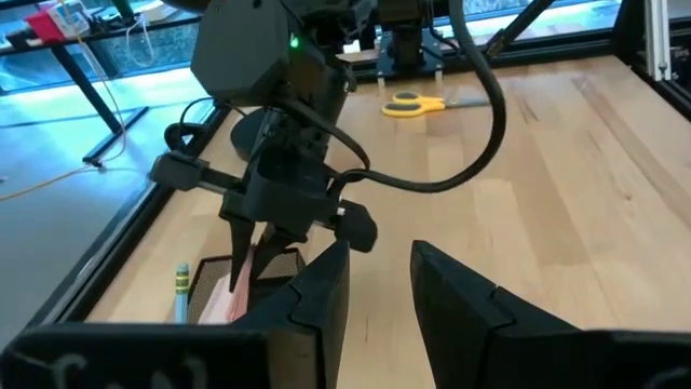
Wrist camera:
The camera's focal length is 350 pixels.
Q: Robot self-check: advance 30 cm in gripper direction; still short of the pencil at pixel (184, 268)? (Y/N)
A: N
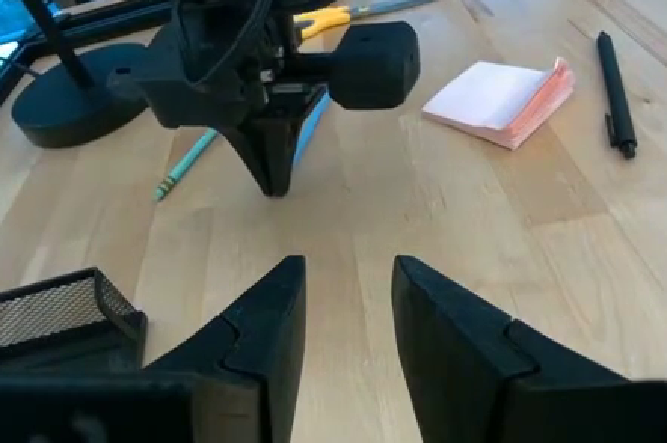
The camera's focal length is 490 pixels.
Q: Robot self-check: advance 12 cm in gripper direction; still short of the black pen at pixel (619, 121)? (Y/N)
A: Y
